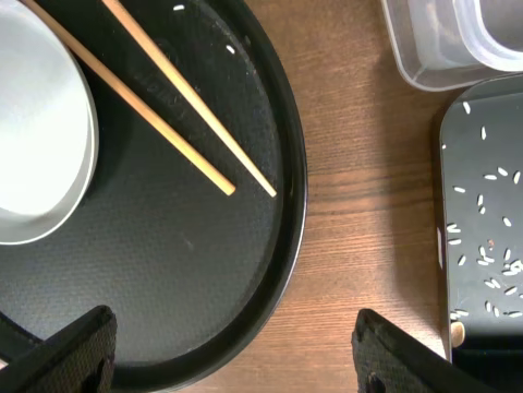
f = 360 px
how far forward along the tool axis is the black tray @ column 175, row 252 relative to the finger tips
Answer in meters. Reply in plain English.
Roughly 0.16 metres.
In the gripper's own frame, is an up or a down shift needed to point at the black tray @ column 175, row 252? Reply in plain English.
Move down.
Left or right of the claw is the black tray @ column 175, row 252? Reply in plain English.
Confirmed: left.
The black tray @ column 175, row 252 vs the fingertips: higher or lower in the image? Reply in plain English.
The black tray @ column 175, row 252 is higher in the image.
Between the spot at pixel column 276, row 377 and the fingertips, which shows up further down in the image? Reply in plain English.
The spot at pixel column 276, row 377 is further down in the image.
